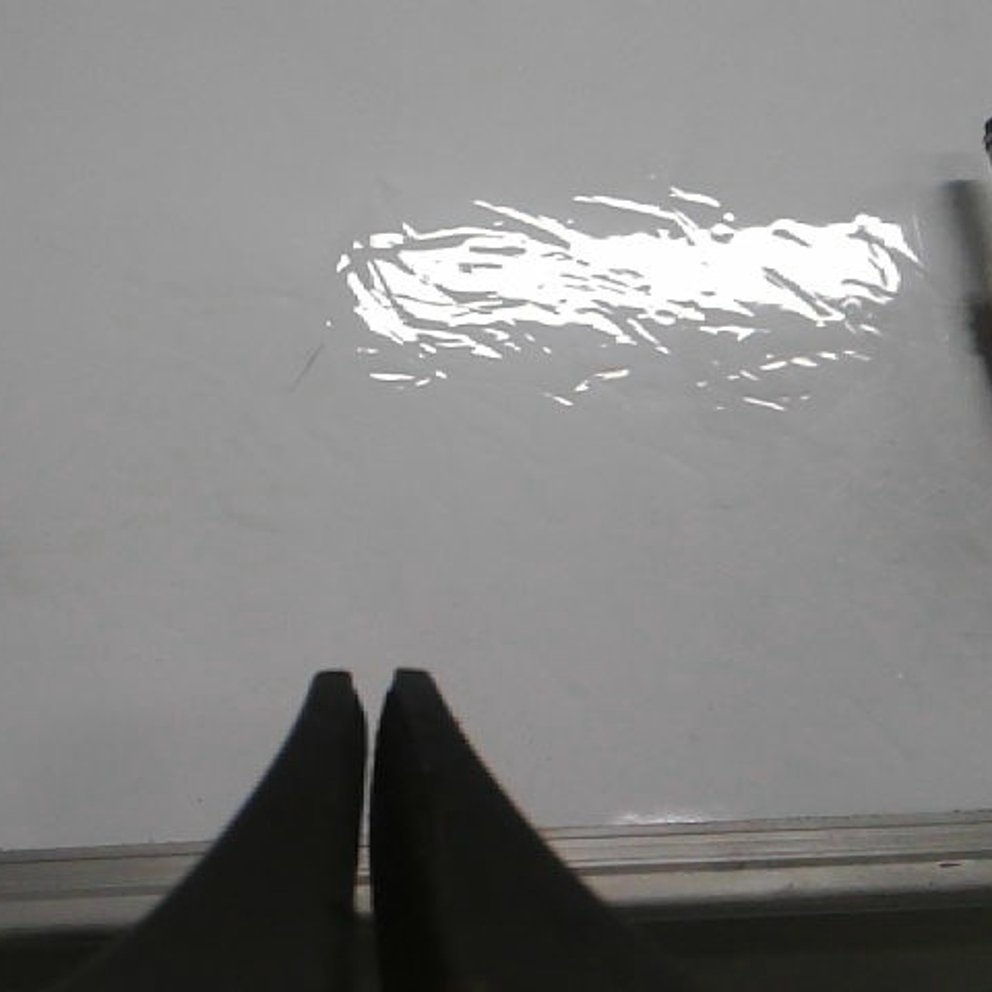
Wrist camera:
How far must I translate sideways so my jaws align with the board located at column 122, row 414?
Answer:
left by 2.5 inches
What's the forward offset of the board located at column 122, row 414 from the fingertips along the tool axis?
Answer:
~6.5 inches
